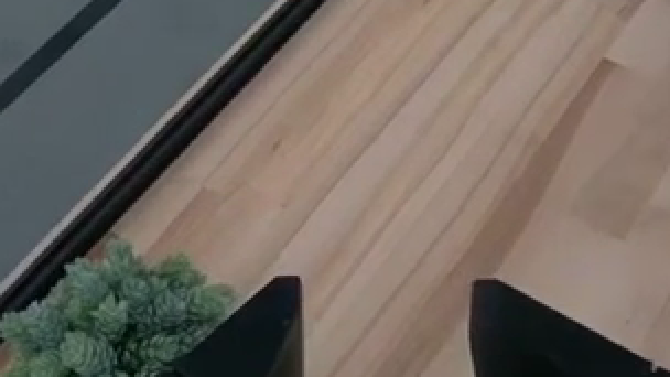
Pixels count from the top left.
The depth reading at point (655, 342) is 51.0 cm.
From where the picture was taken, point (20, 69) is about 182.9 cm away.
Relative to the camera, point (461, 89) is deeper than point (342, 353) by 12.1 cm.
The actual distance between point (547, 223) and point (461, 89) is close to 14.9 cm.
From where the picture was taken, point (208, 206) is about 59.4 cm away.
